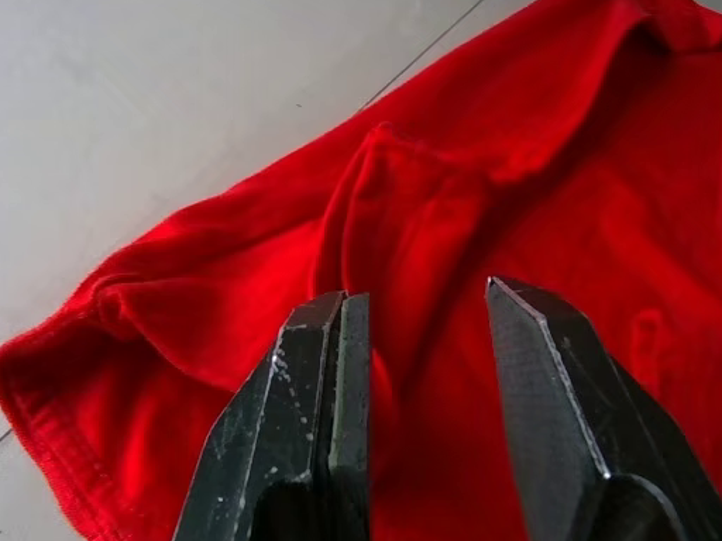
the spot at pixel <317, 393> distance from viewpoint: 6.7 cm
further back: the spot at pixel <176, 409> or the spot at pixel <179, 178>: the spot at pixel <179, 178>
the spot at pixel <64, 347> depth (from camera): 13.1 cm
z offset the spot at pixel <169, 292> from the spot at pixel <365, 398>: 7.0 cm
